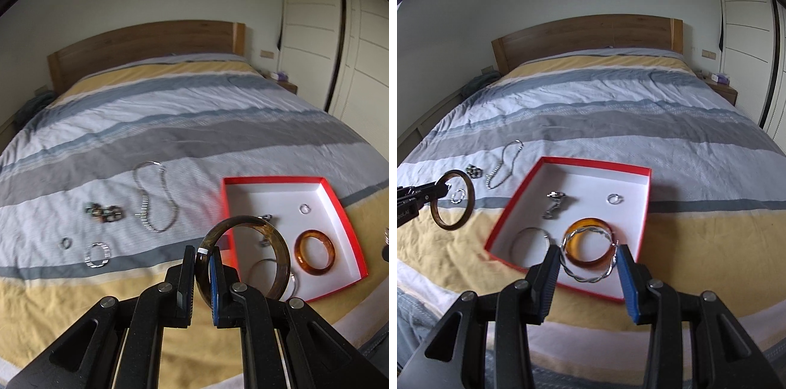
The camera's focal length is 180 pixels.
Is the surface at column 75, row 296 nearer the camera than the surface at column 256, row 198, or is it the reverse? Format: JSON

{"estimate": "surface at column 75, row 296"}

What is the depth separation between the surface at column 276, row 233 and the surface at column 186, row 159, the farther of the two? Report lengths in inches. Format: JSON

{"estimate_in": 9.7}

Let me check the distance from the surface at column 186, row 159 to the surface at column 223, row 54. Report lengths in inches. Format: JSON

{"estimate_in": 56.0}

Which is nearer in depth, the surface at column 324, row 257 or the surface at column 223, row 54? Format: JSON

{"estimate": "surface at column 324, row 257"}

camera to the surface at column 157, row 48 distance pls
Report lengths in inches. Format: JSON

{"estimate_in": 47.9}

